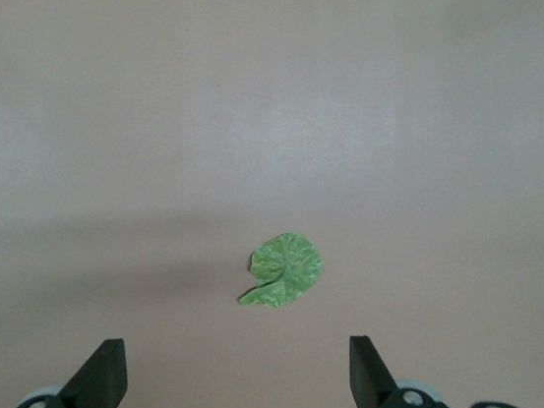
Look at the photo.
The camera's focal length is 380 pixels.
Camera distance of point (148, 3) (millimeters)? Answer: Roughly 563 millimeters
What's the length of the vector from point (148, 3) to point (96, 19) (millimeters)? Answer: Roughly 80 millimeters
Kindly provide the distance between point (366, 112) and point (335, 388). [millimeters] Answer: Roughly 459 millimeters
